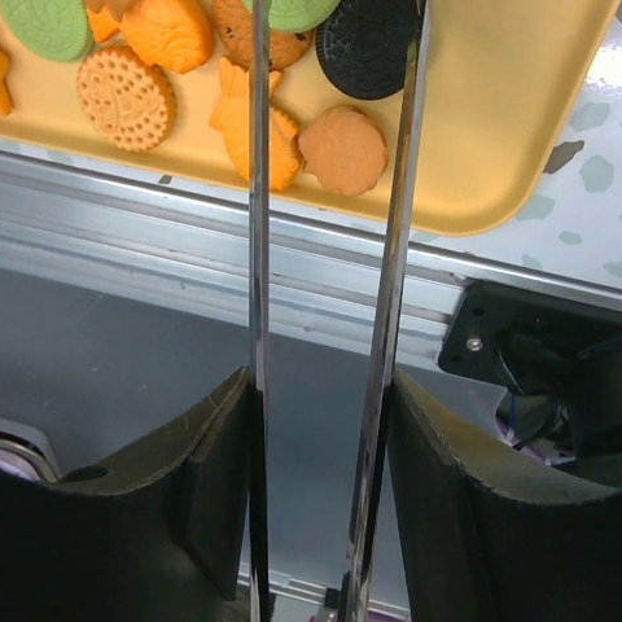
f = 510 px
If a spotlight sweeping sideways lit the black disc first and then the orange cookie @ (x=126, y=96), which way was it moving, left or right? Answer: left
For a vector drawn from the black disc to the patterned round biscuit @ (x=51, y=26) in image coordinates, does its horizontal component point left or right? Answer: left
If air were blown at the patterned round biscuit from the photo's middle outward, which way would the patterned round biscuit be pushed, right or left? Answer: left
To bring the orange cookie to the middle of the view, should the image content be dragged left or right? Answer: right
Would shoving the yellow plastic tray @ (x=509, y=58) leftward bring it closer to the middle of the picture? Answer: yes
